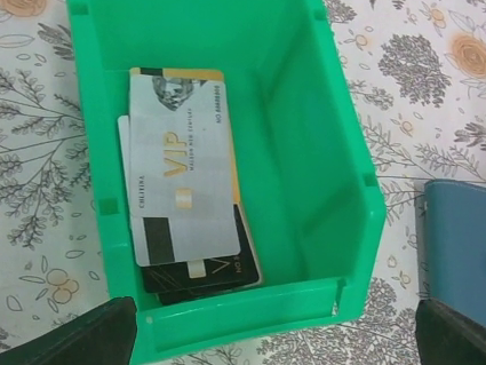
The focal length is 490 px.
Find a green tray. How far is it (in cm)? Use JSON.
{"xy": [232, 18], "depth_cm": 26.1}
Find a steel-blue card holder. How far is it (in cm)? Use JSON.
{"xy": [485, 278], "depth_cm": 29.9}
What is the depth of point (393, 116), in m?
0.34
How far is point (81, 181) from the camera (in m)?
0.26
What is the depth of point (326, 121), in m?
0.24
